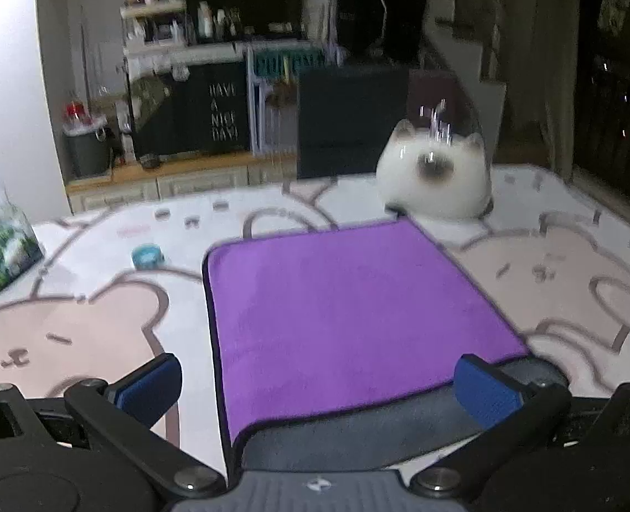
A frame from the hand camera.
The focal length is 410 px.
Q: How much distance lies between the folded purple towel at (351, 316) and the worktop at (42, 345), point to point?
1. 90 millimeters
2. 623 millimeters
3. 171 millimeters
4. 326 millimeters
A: 4. 326 millimeters
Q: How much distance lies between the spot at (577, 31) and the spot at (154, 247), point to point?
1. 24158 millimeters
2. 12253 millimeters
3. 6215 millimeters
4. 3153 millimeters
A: 4. 3153 millimeters
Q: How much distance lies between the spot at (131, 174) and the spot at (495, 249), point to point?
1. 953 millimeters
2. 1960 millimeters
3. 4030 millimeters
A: 2. 1960 millimeters
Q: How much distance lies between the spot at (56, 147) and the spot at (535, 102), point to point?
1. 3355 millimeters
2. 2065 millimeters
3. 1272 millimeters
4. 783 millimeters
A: 1. 3355 millimeters
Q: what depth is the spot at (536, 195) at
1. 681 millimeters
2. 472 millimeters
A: 1. 681 millimeters
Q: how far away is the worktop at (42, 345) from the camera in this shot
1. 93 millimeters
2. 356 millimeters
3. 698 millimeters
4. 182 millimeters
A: 2. 356 millimeters
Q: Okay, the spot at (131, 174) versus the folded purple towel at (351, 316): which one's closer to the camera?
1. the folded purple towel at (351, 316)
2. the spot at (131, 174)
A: 1. the folded purple towel at (351, 316)
